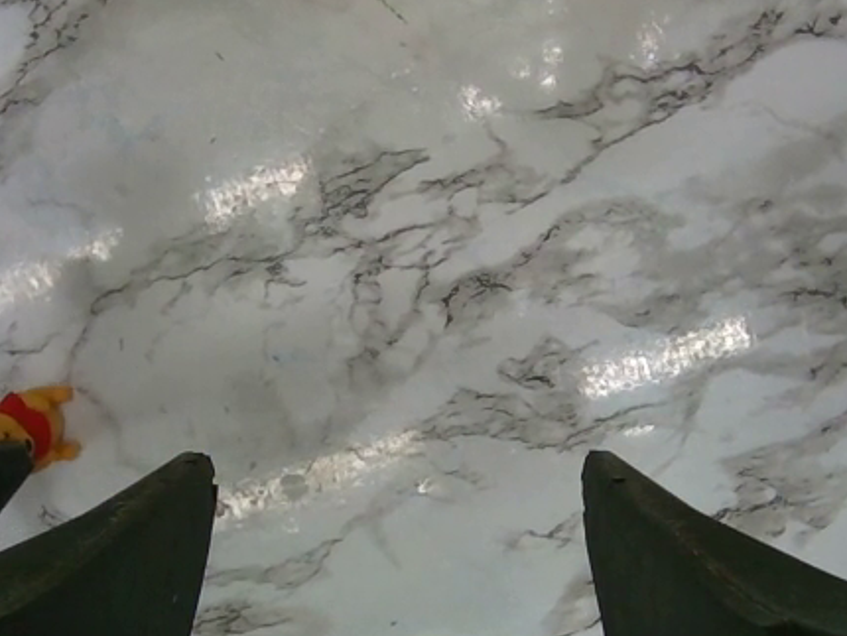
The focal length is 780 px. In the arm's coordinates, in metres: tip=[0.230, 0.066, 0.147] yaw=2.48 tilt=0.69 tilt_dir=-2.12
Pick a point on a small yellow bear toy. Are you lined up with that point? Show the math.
Small yellow bear toy: pixel (24, 416)
Spot straight below the gripper: (444, 356)
Offset right in the image: about -0.154 m
Offset up in the image: about -0.021 m
Image right, in the arm's axes = (cos(yaw), sin(yaw)) = (cos(2.48), sin(2.48)) = (-0.789, 0.614)
Image up, in the arm's axes = (-sin(yaw), cos(yaw)) = (-0.614, -0.789)
Move = offset right * image right + offset up * image up = -0.154 * (-0.789, 0.614) + (-0.021) * (-0.614, -0.789) = (0.134, -0.078) m
New position = tip + move = (0.230, 0.066) + (0.134, -0.078) = (0.364, -0.012) m
Distance to move = sqrt(0.134^2 + (-0.078)^2) = 0.155 m
Lined up (within 0.02 m)? 0.155 >= 0.02, so no
